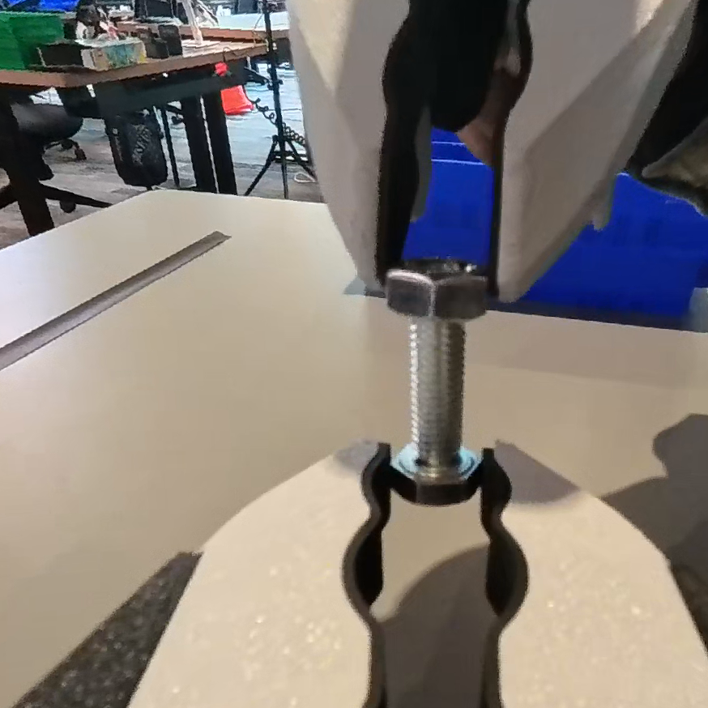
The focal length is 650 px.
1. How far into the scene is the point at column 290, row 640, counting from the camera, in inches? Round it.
approximately 3 in
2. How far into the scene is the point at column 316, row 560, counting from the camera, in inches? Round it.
approximately 4 in
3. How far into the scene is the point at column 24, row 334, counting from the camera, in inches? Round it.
approximately 20 in
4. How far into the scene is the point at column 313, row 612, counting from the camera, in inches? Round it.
approximately 3 in
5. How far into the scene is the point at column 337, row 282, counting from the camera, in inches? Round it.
approximately 24 in
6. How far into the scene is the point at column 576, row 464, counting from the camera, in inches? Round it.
approximately 13 in
